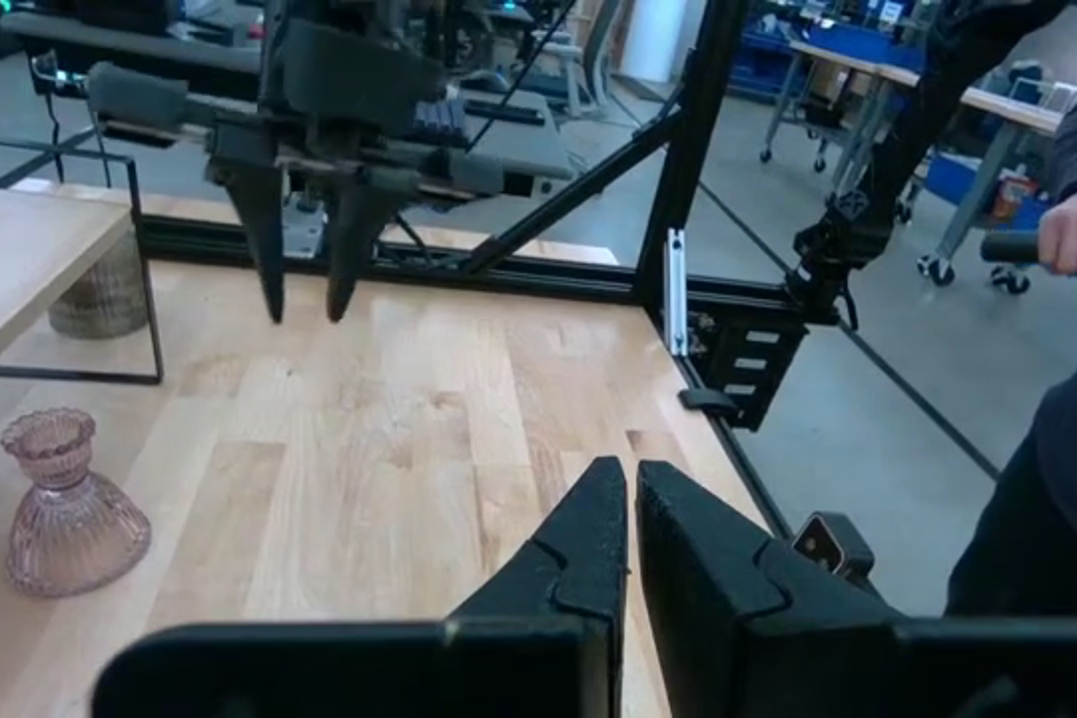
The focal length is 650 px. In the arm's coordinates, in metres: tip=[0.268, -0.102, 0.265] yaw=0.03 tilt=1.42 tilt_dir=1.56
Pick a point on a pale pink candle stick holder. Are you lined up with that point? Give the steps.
Pale pink candle stick holder: at (68, 507)
Where the gripper would land, going straight down: below the picture
Error right in the picture ≈ -0.237 m
Error up in the picture ≈ 0.179 m
Picture right, in the arm's axes = (cos(yaw), sin(yaw)) = (cos(0.03), sin(0.03)) = (1.000, 0.030)
Picture up, in the arm's axes = (-sin(yaw), cos(yaw)) = (-0.030, 1.000)
Move = error right * picture right + error up * picture up = -0.237 * (1.000, 0.030) + 0.179 * (-0.030, 1.000) = (-0.242, 0.172) m
Goal = tip + move = (0.268, -0.102) + (-0.242, 0.172) = (0.026, 0.070) m
Distance to move = sqrt((-0.242)^2 + 0.172^2) = 0.297 m
Lined up (within 0.02 m)? 0.297 >= 0.02, so no
